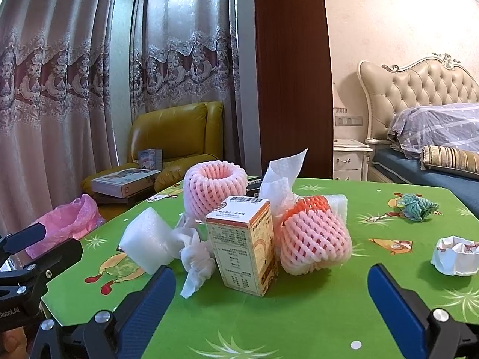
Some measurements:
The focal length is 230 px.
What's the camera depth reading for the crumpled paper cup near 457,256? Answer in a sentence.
The picture puts the crumpled paper cup near 457,256 at a depth of 21.2cm.
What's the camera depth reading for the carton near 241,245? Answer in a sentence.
The picture puts the carton near 241,245 at a depth of 22.1cm.
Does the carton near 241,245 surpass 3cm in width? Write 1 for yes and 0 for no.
1
